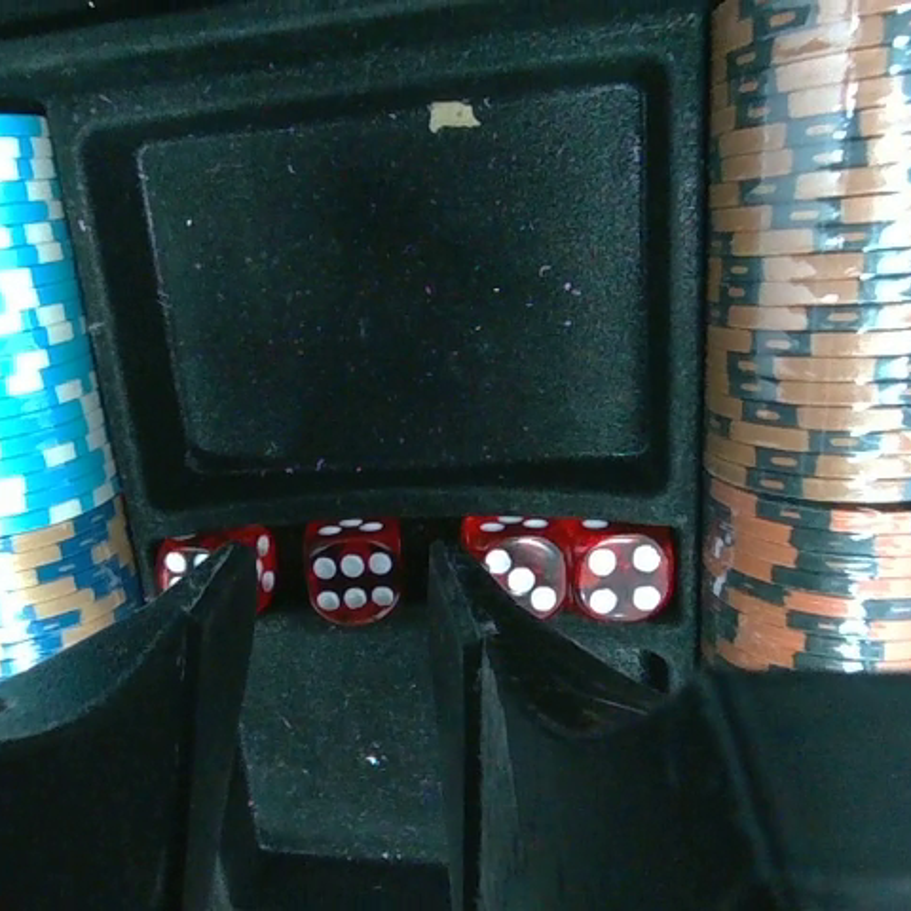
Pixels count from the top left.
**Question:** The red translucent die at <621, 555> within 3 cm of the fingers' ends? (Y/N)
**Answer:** N.

